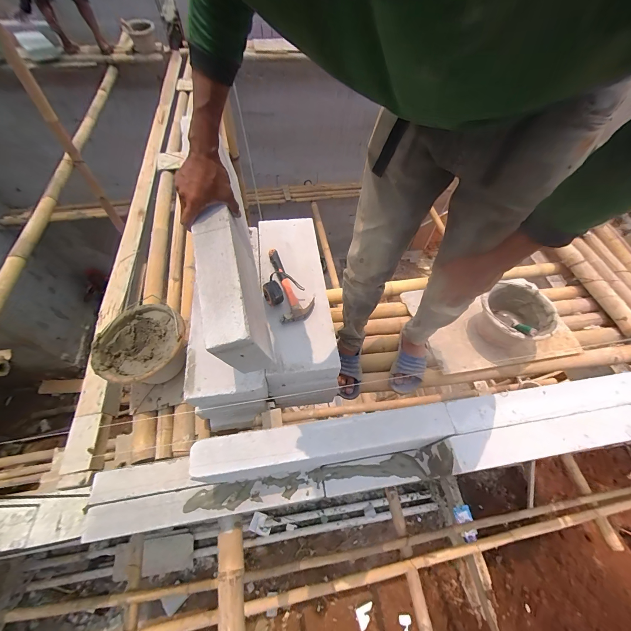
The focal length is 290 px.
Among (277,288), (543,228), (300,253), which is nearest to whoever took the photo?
(543,228)

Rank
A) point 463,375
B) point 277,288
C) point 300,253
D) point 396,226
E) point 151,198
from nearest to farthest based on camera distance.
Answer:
point 396,226 → point 277,288 → point 300,253 → point 463,375 → point 151,198

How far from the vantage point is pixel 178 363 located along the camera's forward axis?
94.3 centimetres

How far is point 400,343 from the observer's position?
1122 millimetres

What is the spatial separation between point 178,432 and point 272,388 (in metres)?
0.332

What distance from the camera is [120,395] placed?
1132 mm

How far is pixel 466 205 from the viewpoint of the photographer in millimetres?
564

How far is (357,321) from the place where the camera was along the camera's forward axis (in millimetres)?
896

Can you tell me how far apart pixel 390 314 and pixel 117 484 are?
1071 millimetres

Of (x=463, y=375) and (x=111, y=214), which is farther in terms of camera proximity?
(x=111, y=214)

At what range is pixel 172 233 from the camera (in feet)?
4.348

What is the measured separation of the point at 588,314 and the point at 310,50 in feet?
5.168

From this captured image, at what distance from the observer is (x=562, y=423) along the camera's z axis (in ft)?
2.262

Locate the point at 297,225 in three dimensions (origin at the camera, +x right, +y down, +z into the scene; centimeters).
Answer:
(-6.4, -32.2, 103.6)

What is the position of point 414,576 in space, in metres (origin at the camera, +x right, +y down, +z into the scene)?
(0.707, 1.859, 2.050)

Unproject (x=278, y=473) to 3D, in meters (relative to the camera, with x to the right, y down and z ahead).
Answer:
(-0.100, 0.430, 0.781)

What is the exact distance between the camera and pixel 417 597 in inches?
77.25

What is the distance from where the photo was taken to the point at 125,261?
141.8 centimetres

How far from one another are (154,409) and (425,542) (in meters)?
2.253

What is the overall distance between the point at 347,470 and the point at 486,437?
0.361 meters

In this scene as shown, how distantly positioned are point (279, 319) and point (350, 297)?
21.0cm

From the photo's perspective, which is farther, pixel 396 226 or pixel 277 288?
pixel 277 288
